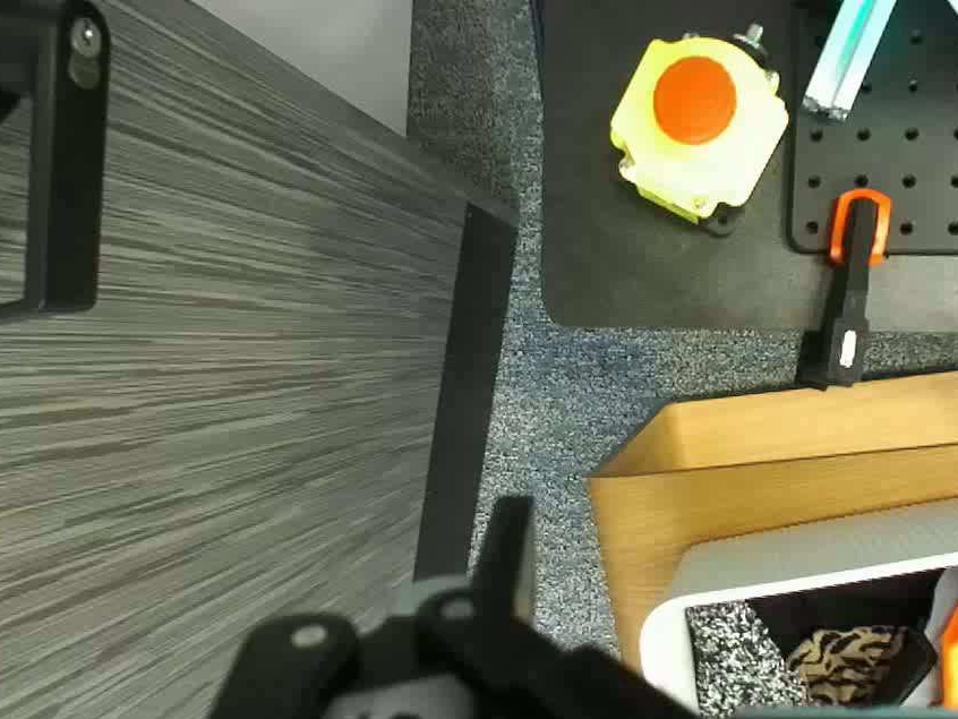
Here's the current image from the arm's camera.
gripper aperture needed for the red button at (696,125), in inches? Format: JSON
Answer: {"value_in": 1.8}
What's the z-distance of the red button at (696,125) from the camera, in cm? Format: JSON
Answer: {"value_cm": 45.5}
